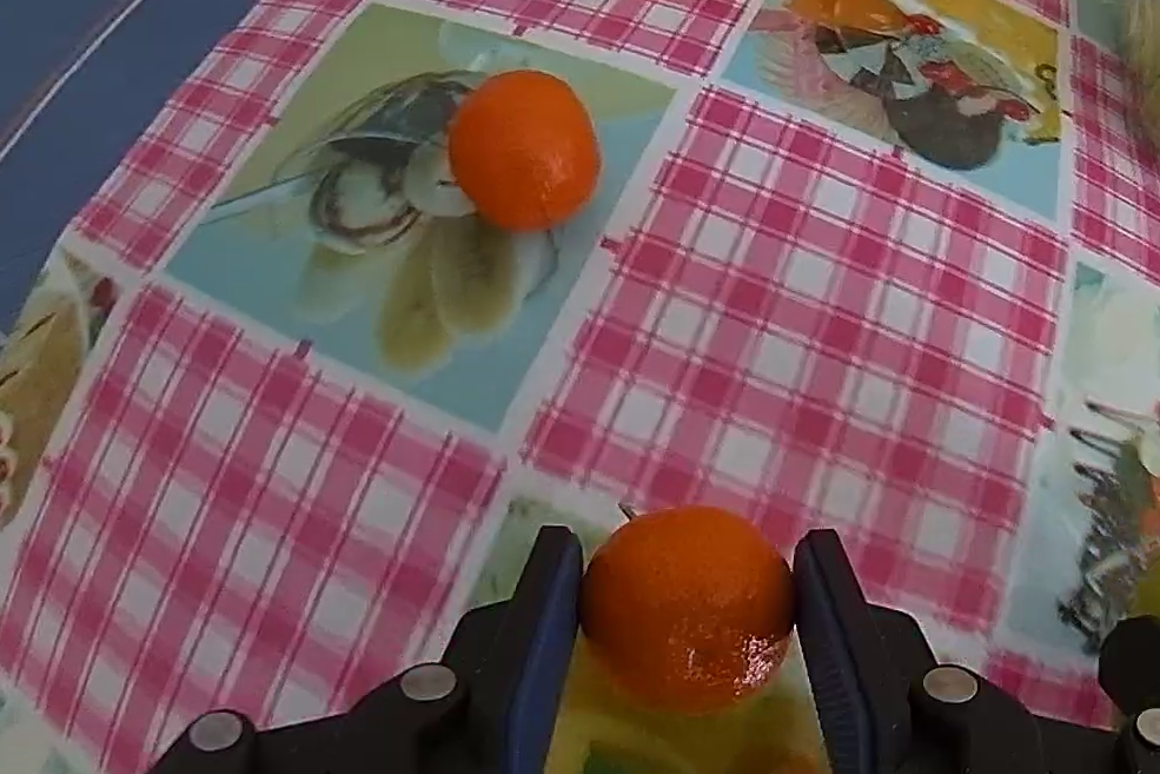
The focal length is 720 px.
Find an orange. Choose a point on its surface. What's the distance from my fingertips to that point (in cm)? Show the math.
Where the fingertips would meet: pixel (677, 543), depth: about 13.1 cm
Orange: pixel (689, 603), depth: about 10.9 cm
Ahead = object depth - fingertip depth = 10.9 - 13.1 = -2.2 cm
Right of the fingertips: about 0.2 cm
Down from the fingertips: about 0.4 cm
Total distance = sqrt(ahead^2 + right^2 + down^2) = sqrt((-2.2)^2 + 0.2^2 + 0.4^2) = 2.2 cm
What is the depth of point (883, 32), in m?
0.23
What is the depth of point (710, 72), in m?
0.21
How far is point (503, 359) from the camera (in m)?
0.17
